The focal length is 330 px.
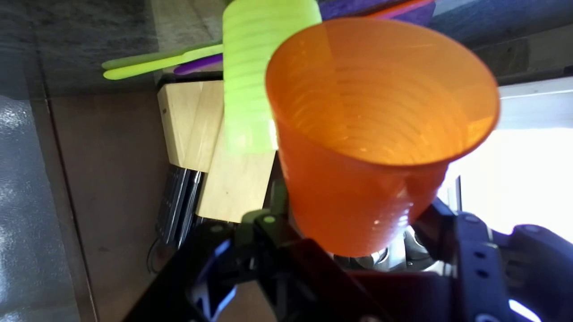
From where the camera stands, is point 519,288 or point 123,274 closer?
point 519,288

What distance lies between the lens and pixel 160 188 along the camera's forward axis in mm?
532

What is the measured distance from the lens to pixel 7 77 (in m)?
0.31

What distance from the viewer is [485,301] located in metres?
0.07

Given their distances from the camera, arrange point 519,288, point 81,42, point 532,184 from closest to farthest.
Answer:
point 519,288, point 81,42, point 532,184

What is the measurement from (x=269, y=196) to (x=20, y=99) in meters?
0.37

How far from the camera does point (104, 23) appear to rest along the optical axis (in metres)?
0.20

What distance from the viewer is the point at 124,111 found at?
505 mm

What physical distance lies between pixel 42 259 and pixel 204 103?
1.067 feet

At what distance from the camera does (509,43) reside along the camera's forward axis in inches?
17.88

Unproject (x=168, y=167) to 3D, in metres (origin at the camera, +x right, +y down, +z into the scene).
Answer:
(-0.196, 0.007, 0.535)

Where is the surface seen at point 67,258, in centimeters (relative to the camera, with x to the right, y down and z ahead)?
(-32.4, 14.1, 48.2)

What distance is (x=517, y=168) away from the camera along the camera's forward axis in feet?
1.81

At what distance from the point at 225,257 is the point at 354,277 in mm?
42

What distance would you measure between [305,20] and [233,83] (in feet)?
0.18

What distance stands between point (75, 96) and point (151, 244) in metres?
0.25

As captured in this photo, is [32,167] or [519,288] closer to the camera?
[519,288]

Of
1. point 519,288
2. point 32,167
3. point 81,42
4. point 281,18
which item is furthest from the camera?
point 32,167

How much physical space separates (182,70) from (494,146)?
52.7cm

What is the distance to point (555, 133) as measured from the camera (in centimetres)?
48.3

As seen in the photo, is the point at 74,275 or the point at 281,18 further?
the point at 74,275

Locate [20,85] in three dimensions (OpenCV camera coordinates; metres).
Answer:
(-0.288, -0.083, 0.353)

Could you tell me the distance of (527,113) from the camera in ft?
1.60
